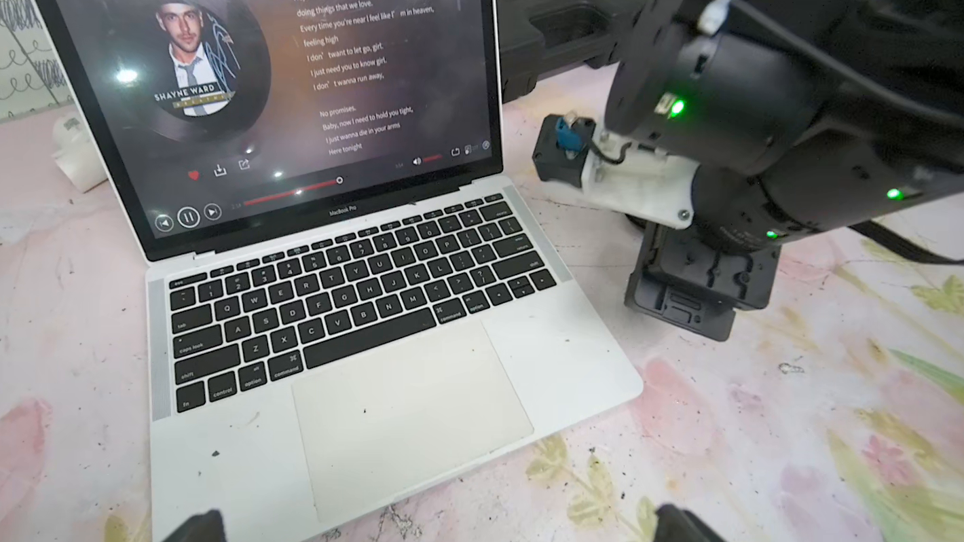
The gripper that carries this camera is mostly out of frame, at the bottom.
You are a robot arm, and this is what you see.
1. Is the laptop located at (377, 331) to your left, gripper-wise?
yes
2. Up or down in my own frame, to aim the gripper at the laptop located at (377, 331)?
down
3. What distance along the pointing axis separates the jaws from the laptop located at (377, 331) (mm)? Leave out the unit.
209
